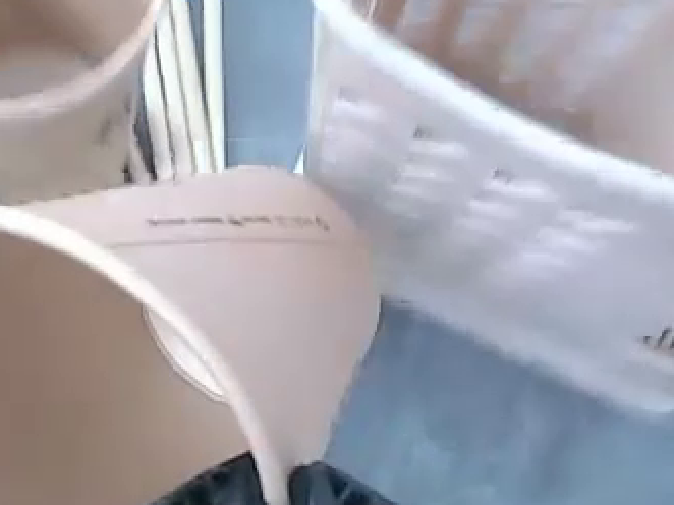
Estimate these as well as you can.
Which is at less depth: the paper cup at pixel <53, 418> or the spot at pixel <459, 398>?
The paper cup at pixel <53, 418>
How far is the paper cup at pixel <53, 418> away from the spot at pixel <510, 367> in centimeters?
15.4 cm
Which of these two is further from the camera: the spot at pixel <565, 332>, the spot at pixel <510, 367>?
The spot at pixel <510, 367>
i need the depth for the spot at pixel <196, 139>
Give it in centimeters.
28.3 cm
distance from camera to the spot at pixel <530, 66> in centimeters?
28.6 cm
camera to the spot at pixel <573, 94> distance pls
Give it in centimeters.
29.1 cm
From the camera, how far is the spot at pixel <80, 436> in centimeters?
18.7 cm
